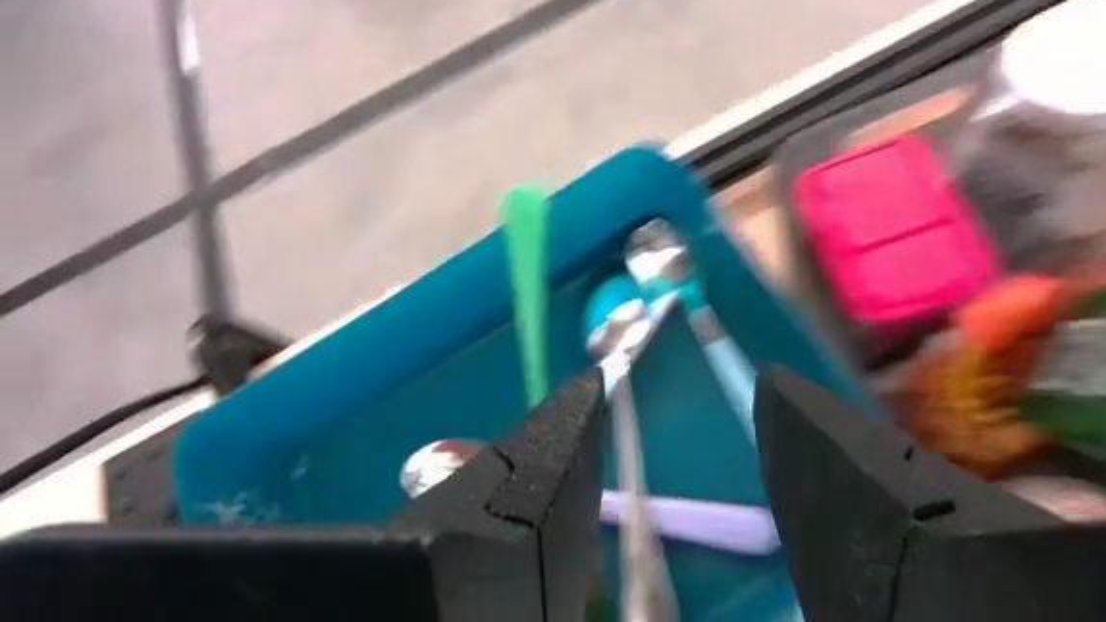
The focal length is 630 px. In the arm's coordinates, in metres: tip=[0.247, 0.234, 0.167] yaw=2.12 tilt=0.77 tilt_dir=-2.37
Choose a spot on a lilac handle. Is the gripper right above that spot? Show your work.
Lilac handle: at (725, 526)
Going straight down, the gripper lands at: (737, 482)
Gap right in the image ≈ -0.006 m
Gap up in the image ≈ -0.017 m
Image right, in the arm's axes = (cos(yaw), sin(yaw)) = (cos(2.12), sin(2.12)) = (-0.522, 0.853)
Image up, in the arm's axes = (-sin(yaw), cos(yaw)) = (-0.853, -0.522)
Move = gap right * image right + gap up * image up = -0.006 * (-0.522, 0.853) + (-0.017) * (-0.853, -0.522) = (0.018, 0.004) m
New position = tip + move = (0.247, 0.234) + (0.018, 0.004) = (0.265, 0.238) m
Distance to move = sqrt(0.018^2 + 0.004^2) = 0.018 m
Lined up (within 0.02 m)? 0.018 < 0.02, so yes
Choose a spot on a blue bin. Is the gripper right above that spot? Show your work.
Blue bin: at (293, 451)
Going straight down, the gripper lands at: (737, 482)
Gap right in the image ≈ -0.217 m
Gap up in the image ≈ 0.018 m
Image right, in the arm's axes = (cos(yaw), sin(yaw)) = (cos(2.12), sin(2.12)) = (-0.522, 0.853)
Image up, in the arm's axes = (-sin(yaw), cos(yaw)) = (-0.853, -0.522)
Move = gap right * image right + gap up * image up = -0.217 * (-0.522, 0.853) + 0.018 * (-0.853, -0.522) = (0.098, -0.194) m
New position = tip + move = (0.247, 0.234) + (0.098, -0.194) = (0.345, 0.040) m
Distance to move = sqrt(0.098^2 + (-0.194)^2) = 0.217 m
Lined up (within 0.02 m)? 0.217 >= 0.02, so no
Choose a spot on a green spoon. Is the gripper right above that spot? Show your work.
Green spoon: at (525, 208)
Going straight down, the gripper lands at: (737, 482)
Gap right in the image ≈ -0.077 m
Gap up in the image ≈ 0.107 m
Image right, in the arm's axes = (cos(yaw), sin(yaw)) = (cos(2.12), sin(2.12)) = (-0.522, 0.853)
Image up, in the arm's axes = (-sin(yaw), cos(yaw)) = (-0.853, -0.522)
Move = gap right * image right + gap up * image up = -0.077 * (-0.522, 0.853) + 0.107 * (-0.853, -0.522) = (-0.051, -0.122) m
New position = tip + move = (0.247, 0.234) + (-0.051, -0.122) = (0.196, 0.112) m
Distance to move = sqrt((-0.051)^2 + (-0.122)^2) = 0.132 m
Lined up (within 0.02 m)? 0.132 >= 0.02, so no
